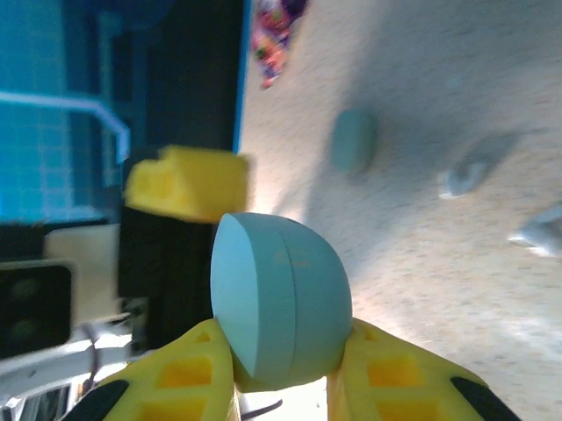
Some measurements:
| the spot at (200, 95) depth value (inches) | 26.4 |
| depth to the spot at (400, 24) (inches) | 11.3 |
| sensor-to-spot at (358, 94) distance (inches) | 13.4 |
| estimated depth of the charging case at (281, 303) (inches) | 2.7 |
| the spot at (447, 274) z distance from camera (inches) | 9.9 |
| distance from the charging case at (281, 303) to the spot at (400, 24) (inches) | 11.8 |
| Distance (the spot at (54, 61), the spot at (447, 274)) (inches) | 25.7 |
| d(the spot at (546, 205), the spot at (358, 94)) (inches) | 7.9 |
